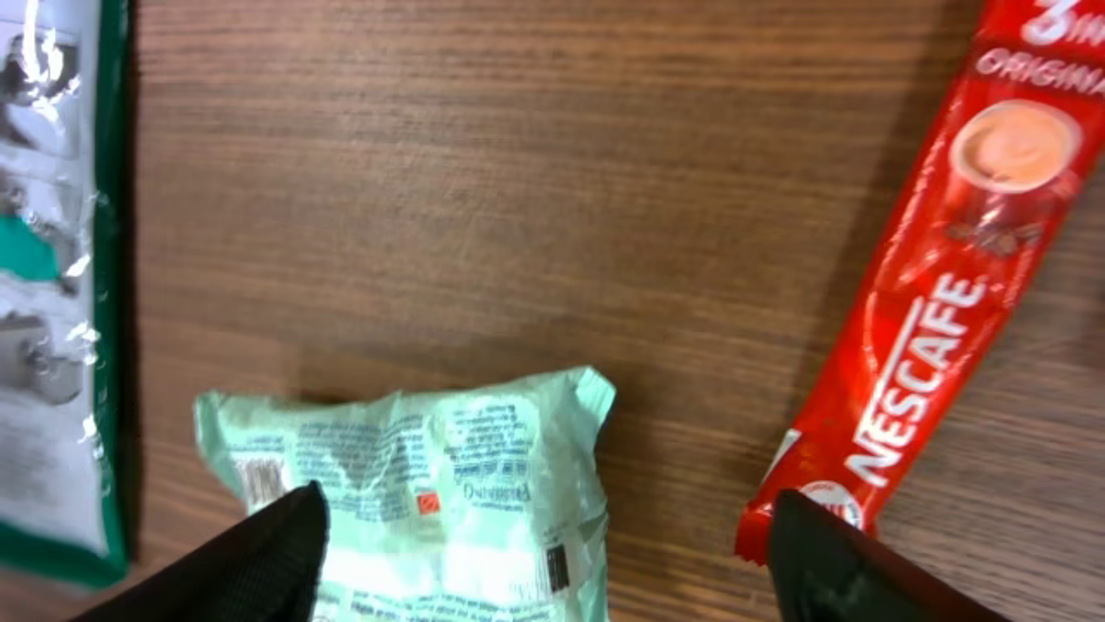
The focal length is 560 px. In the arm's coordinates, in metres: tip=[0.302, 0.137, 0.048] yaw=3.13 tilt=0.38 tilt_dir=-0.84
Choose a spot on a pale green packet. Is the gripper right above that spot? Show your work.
Pale green packet: pixel (454, 469)
Spot straight below the gripper: (589, 433)
Offset right in the image: about -0.032 m
Offset up in the image: about -0.010 m
Image right, in the arm's axes = (cos(yaw), sin(yaw)) = (cos(3.13), sin(3.13)) = (-1.000, 0.012)
Image up, in the arm's axes = (-sin(yaw), cos(yaw)) = (-0.012, -1.000)
Move = offset right * image right + offset up * image up = -0.032 * (-1.000, 0.012) + (-0.010) * (-0.012, -1.000) = (0.032, 0.010) m
Target = tip + move = (0.302, 0.137) + (0.032, 0.010) = (0.334, 0.147) m
Distance to move = sqrt(0.032^2 + 0.010^2) = 0.034 m
Lined up (within 0.02 m)? 0.034 >= 0.02, so no
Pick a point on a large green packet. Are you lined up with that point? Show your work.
Large green packet: pixel (63, 35)
Spot straight below the gripper: (589, 433)
Offset right in the image: about -0.175 m
Offset up in the image: about 0.107 m
Image right, in the arm's axes = (cos(yaw), sin(yaw)) = (cos(3.13), sin(3.13)) = (-1.000, 0.012)
Image up, in the arm's axes = (-sin(yaw), cos(yaw)) = (-0.012, -1.000)
Move = offset right * image right + offset up * image up = -0.175 * (-1.000, 0.012) + 0.107 * (-0.012, -1.000) = (0.174, -0.109) m
Target = tip + move = (0.302, 0.137) + (0.174, -0.109) = (0.476, 0.028) m
Distance to move = sqrt(0.174^2 + (-0.109)^2) = 0.205 m
Lined up (within 0.02 m)? 0.205 >= 0.02, so no
